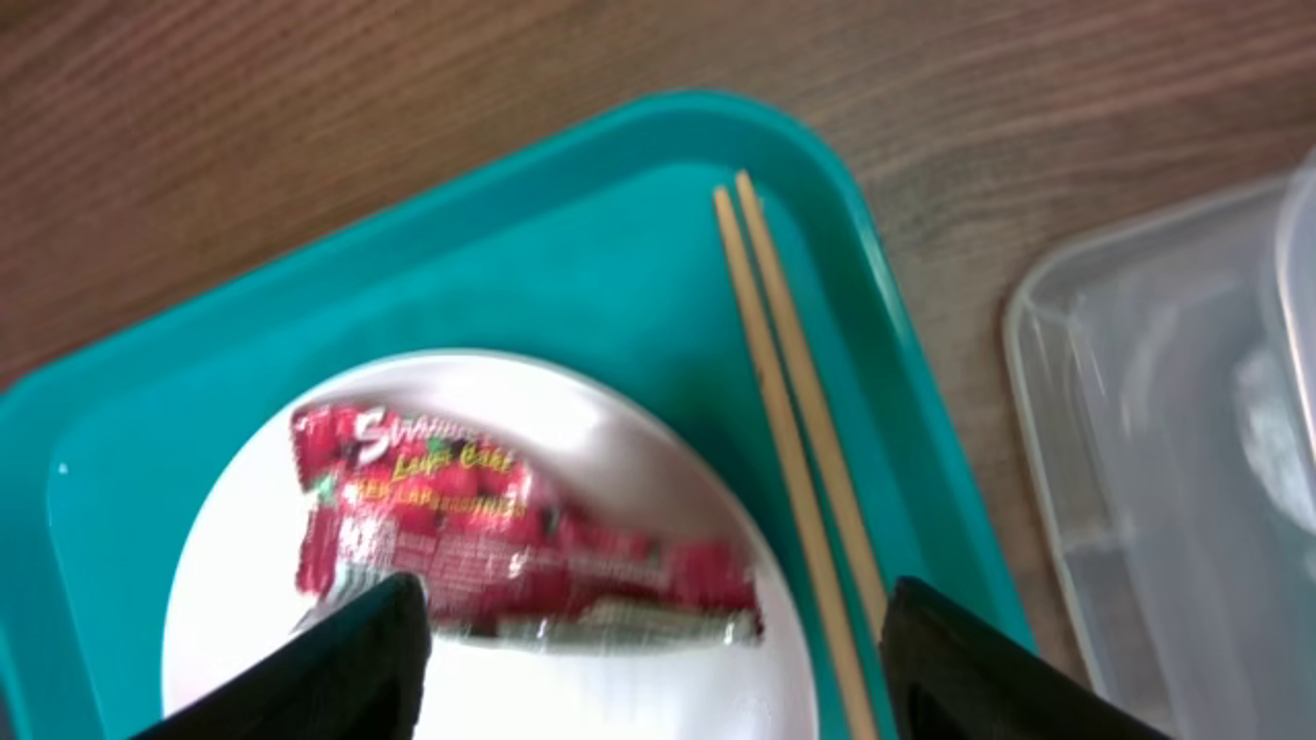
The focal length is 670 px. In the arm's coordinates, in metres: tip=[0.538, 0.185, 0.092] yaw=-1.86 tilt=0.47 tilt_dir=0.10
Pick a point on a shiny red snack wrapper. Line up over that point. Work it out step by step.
Shiny red snack wrapper: pixel (436, 506)
Where the gripper would land: (707, 511)
Error right in the picture ≈ -0.073 m
Error up in the picture ≈ -0.002 m
Picture right, in the arm's axes = (cos(yaw), sin(yaw)) = (cos(-1.86), sin(-1.86)) = (-0.285, -0.958)
Picture up, in the arm's axes = (-sin(yaw), cos(yaw)) = (0.958, -0.285)
Move = error right × picture right + error up × picture up = -0.073 × (-0.285, -0.958) + (-0.002) × (0.958, -0.285) = (0.019, 0.071) m
Target = tip + move = (0.538, 0.185) + (0.019, 0.071) = (0.557, 0.256) m
Length of the move = √(0.019² + 0.071²) = 0.073 m
Lined up already (within 0.02 m)? 0.073 ≥ 0.02, so no
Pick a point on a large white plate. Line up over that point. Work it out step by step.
Large white plate: pixel (696, 691)
Where the gripper would land: (707, 511)
Error right in the picture ≈ -0.004 m
Error up in the picture ≈ -0.052 m
Picture right, in the arm's axes = (cos(yaw), sin(yaw)) = (cos(-1.86), sin(-1.86)) = (-0.285, -0.958)
Picture up, in the arm's axes = (-sin(yaw), cos(yaw)) = (0.958, -0.285)
Move = error right × picture right + error up × picture up = -0.004 × (-0.285, -0.958) + (-0.052) × (0.958, -0.285) = (-0.049, 0.019) m
Target = tip + move = (0.538, 0.185) + (-0.049, 0.019) = (0.489, 0.204) m
Length of the move = √((-0.049)² + 0.019²) = 0.053 m
Lined up already (within 0.02 m)? 0.053 ≥ 0.02, so no
